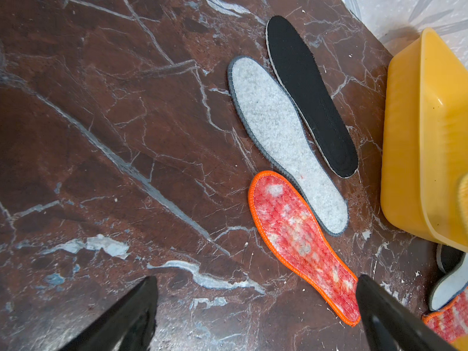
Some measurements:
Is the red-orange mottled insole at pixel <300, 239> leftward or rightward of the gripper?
Right.
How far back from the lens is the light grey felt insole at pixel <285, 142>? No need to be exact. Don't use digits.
Twenty-six centimetres.
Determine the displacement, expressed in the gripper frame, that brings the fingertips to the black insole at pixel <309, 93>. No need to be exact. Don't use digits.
Right eight centimetres, then up six centimetres, then forward twenty-four centimetres.
